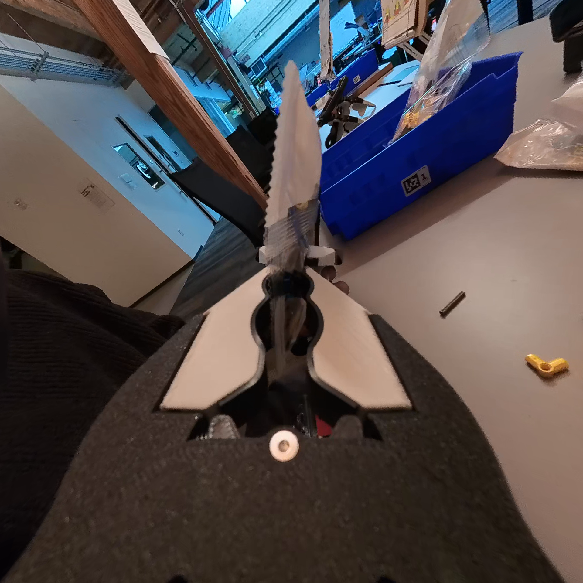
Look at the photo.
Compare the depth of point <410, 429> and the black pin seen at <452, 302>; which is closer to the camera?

point <410, 429>

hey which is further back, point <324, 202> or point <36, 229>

point <36, 229>

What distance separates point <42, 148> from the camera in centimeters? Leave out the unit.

308.7

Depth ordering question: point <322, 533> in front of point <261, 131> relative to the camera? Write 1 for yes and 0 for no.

1

